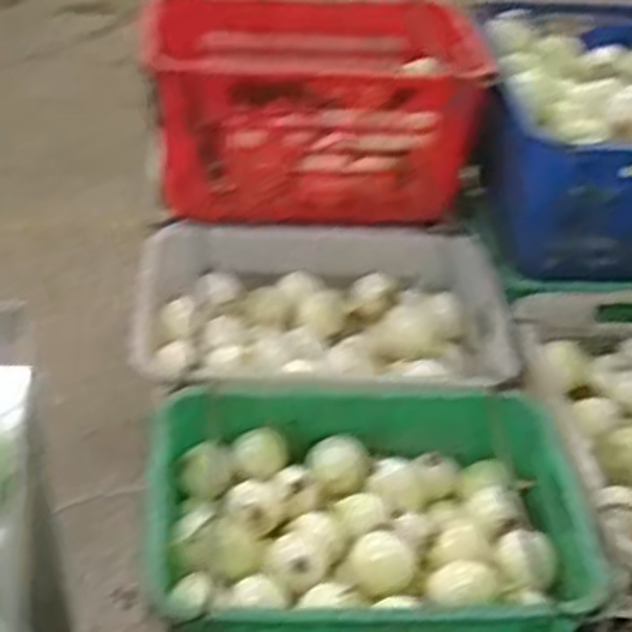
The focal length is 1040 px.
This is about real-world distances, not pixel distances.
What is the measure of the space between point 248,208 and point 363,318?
267mm

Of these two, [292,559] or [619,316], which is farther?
[619,316]

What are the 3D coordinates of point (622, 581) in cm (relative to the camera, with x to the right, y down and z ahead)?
(36.8, 31.8, 123.1)

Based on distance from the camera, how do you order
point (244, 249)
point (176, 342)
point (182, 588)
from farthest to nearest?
1. point (244, 249)
2. point (176, 342)
3. point (182, 588)

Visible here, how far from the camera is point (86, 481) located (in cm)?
176.3

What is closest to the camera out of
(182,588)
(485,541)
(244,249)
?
(182,588)

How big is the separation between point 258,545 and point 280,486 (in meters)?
0.10

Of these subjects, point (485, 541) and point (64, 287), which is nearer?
point (485, 541)

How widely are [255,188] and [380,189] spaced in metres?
0.21

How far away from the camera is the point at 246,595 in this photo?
3.953 ft

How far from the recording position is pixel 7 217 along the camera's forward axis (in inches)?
88.74

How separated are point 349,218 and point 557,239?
330 mm

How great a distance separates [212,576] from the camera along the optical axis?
1229mm

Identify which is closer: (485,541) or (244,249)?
(485,541)

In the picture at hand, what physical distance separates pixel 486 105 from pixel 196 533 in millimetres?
973

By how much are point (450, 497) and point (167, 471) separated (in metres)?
0.39

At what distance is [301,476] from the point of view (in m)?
1.38

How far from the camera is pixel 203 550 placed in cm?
125.8

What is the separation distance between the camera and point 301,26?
1872mm

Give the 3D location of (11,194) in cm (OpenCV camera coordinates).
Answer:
(-68.8, -27.0, 237.3)

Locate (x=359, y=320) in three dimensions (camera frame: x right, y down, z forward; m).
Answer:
(0.070, 0.009, 1.700)

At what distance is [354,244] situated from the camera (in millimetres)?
1728

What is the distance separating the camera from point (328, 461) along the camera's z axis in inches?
54.55
